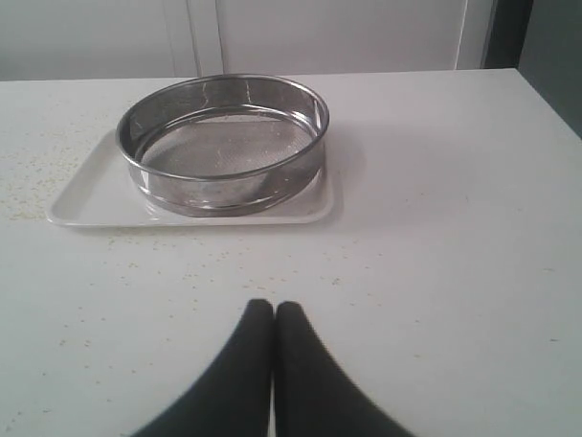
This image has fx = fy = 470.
Input: Point to the sieve. Answer "null" if you can't see it.
Output: column 220, row 183
